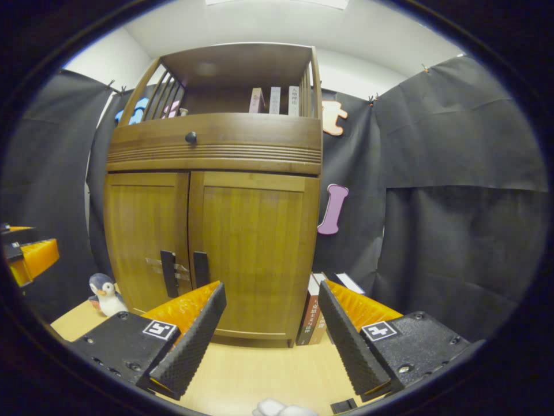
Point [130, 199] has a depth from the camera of 35 cm.
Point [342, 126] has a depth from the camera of 99 cm.
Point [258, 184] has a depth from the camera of 37 cm.
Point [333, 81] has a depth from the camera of 98 cm.
